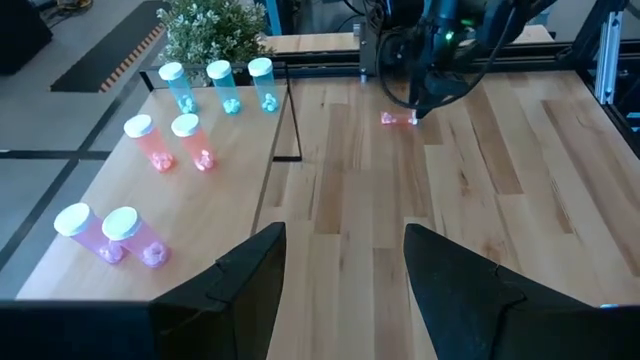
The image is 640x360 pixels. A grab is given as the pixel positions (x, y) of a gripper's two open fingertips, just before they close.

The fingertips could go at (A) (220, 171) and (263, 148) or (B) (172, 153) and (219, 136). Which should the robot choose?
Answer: B

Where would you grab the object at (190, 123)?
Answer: [[174, 155], [217, 135]]

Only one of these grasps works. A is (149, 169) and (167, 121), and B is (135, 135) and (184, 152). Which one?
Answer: A

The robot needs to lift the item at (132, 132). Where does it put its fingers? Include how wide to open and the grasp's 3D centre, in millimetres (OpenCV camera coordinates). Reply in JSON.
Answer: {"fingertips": [[130, 156], [173, 133]], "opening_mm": 48, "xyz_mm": [-178, -40, 338]}

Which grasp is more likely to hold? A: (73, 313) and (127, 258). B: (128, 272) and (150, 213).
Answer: B

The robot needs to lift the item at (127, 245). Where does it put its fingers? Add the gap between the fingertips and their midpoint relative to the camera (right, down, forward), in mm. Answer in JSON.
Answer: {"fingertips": [[114, 263], [164, 219]], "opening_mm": 49, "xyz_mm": [-149, 48, 265]}

